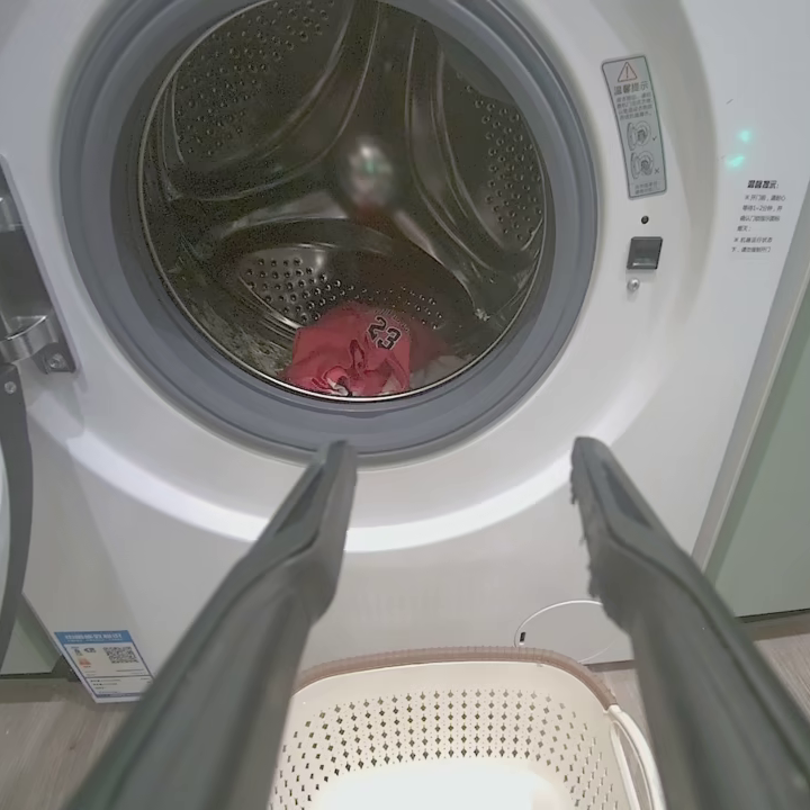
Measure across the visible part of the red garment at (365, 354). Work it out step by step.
True size ~ 12.7 cm
Endpoints: (296, 338), (419, 367)
Apparent size = sqrt((419 - 296)**2 + (367 - 338)**2) = 126 px
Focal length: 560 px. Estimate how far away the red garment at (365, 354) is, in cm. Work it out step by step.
Distance = focal length * true size / apparent size = 560 * 12.7 / 126 = 56.4 cm
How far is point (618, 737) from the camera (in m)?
0.423
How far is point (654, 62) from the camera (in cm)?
31.0
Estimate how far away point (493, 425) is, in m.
0.443
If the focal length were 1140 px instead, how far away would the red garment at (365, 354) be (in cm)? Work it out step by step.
Distance = focal length * true size / apparent size = 1140 * 12.7 / 126 = 114.9 cm
